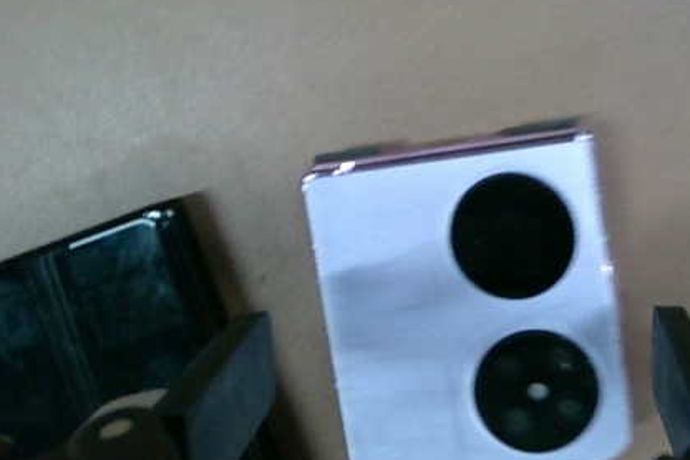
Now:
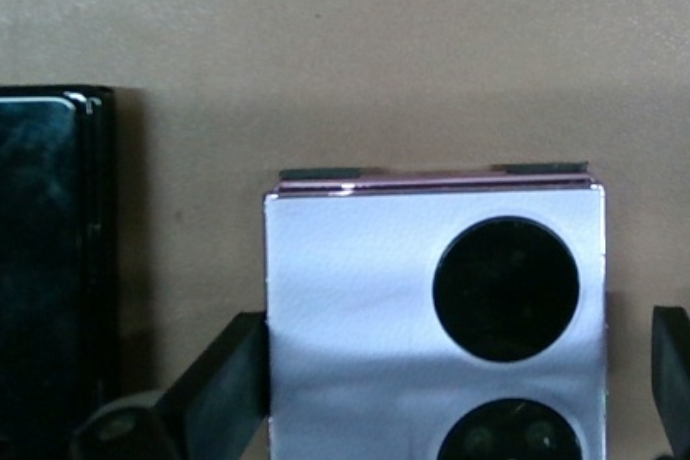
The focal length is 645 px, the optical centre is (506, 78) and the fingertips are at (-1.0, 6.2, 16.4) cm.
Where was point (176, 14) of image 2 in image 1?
[205, 124]
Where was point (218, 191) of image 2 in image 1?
[285, 252]
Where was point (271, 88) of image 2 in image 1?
[296, 157]
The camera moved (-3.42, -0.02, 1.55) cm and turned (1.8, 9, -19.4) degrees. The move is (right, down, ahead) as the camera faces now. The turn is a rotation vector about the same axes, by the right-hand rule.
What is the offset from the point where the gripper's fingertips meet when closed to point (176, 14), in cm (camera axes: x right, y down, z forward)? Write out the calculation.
Match in image 1: (205, 124)
Lens distortion: small
Corrected for the turn = (205, 124) rotated by (-1.8, -9, 19.4) degrees = (71, 19)
Parallax in x = 71 - 176 = -105 px
Pixels from centre = 71 - 506 = -435 px
Depth = (focal length * move right - pixels from centre * move ahead) / parallax = (645 * (-3.42) - (-435) * 1.55) / (-105) = (-2205.9 - (-674.25)) / (-105) = -1531.65 / (-105) = 14.6 cm
Right of the camera = (x - centre x) * depth / focal length = (176 - 506) * 14.6 / 645 = -7.5 cm
Down from the camera = (y - centre y) * depth / focal length = (14 - 78) * 14.6 / 645 = -1.4 cm
Offset = (right, down, depth) - fingertips = (-7.5, -1.4, 14.6) - (-1.0, 6.2, 16.4) = (-6.5, -7.6, -1.8) cm
Between the fingers? no
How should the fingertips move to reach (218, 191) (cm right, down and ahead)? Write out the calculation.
Match in image 1: (285, 252)
Lens distortion: small
Corrected for the turn = (285, 252) rotated by (-1.8, -9, 19.4) degrees = (109, 179)
Parallax in x = 109 - 218 = -109 px
Pixels from centre = 109 - 506 = -397 px
Depth = (focal length * move right - pixels from centre * move ahead) / parallax = (645 * (-3.42) - (-397) * 1.55) / (-109) = (-2205.9 - (-615.35)) / (-109) = -1590.55 / (-109) = 14.6 cm
Right of the camera = (x - centre x) * depth / focal length = (218 - 506) * 14.6 / 645 = -6.5 cm
Down from the camera = (y - centre y) * depth / focal length = (191 - 78) * 14.6 / 645 = 2.6 cm
Offset = (right, down, depth) - fingertips = (-6.5, 2.6, 14.6) - (-1.0, 6.2, 16.4) = (-5.5, -3.6, -1.8) cm
Between the fingers? no
